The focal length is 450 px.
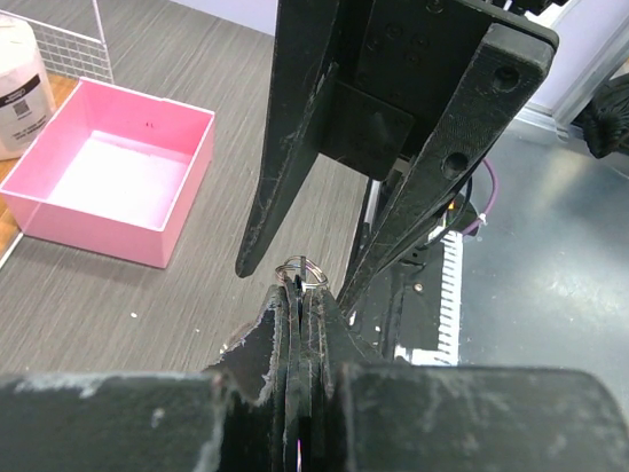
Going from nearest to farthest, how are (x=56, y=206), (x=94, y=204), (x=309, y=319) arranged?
(x=309, y=319), (x=56, y=206), (x=94, y=204)

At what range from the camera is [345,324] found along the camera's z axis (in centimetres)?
10.8

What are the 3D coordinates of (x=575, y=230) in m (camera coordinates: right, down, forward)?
(0.365, -0.007, 0.625)

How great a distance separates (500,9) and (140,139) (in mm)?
482

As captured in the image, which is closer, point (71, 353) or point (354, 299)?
point (354, 299)

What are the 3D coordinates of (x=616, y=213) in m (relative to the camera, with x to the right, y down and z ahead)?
(0.450, -0.033, 0.665)

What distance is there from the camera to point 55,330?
0.40m

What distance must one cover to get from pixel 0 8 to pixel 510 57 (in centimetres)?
75.2

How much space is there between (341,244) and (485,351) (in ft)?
0.65

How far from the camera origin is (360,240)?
0.54 metres

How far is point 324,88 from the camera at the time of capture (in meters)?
0.17

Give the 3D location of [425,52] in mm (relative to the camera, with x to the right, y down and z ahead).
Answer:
(39, -64, 158)

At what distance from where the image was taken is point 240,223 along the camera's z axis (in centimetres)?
51.4

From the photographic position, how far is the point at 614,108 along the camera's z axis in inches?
26.06

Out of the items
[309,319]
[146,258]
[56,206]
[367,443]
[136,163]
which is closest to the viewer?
[367,443]

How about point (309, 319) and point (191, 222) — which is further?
point (191, 222)

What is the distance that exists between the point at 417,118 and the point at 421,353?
0.34 meters

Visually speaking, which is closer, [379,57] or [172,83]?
[379,57]

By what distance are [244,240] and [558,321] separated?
48.2 cm

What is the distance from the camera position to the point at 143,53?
2.106ft

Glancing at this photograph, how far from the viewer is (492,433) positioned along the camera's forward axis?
32 millimetres

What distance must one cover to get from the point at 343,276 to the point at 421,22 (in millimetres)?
373

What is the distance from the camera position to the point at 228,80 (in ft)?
2.12
